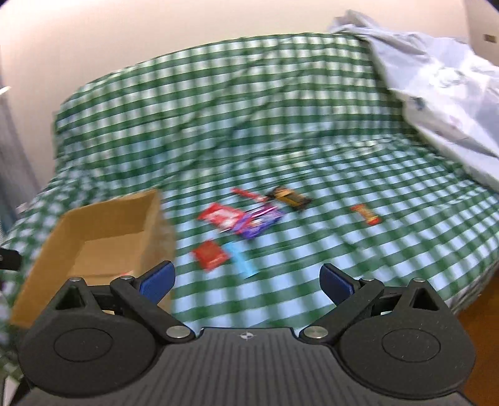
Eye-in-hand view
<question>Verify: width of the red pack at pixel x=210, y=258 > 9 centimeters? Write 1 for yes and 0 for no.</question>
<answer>0</answer>
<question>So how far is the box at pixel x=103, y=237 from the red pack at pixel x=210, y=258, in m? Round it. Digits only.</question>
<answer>0.30</answer>
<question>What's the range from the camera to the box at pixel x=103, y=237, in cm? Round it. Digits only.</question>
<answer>51</answer>
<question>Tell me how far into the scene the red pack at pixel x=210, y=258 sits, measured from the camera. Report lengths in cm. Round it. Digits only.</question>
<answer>46</answer>
